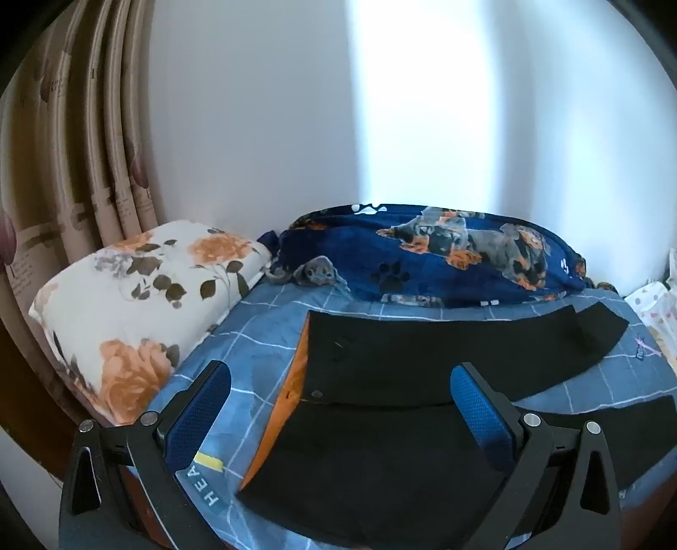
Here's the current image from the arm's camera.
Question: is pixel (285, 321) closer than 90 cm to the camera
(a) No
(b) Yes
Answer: b

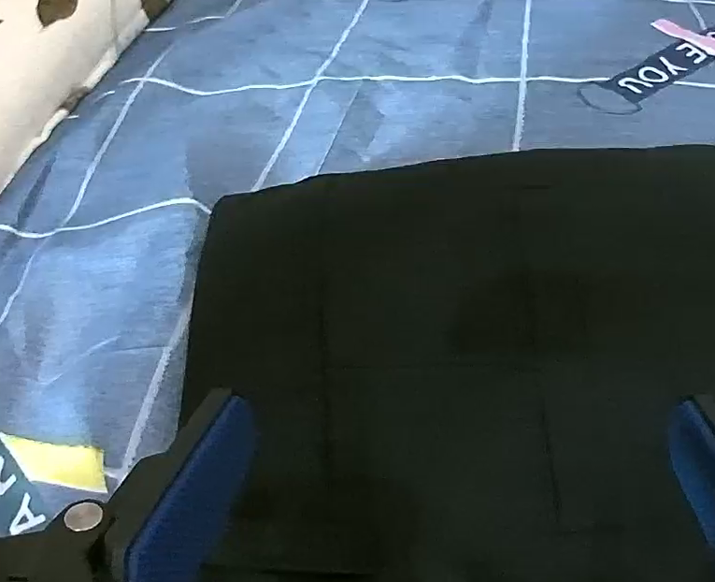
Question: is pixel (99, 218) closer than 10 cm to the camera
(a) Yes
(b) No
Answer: b

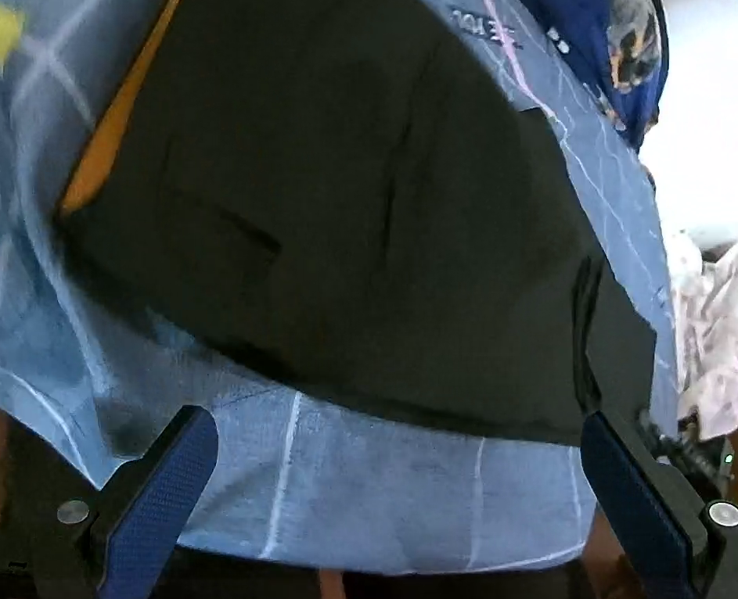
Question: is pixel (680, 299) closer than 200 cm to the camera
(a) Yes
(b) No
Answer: a

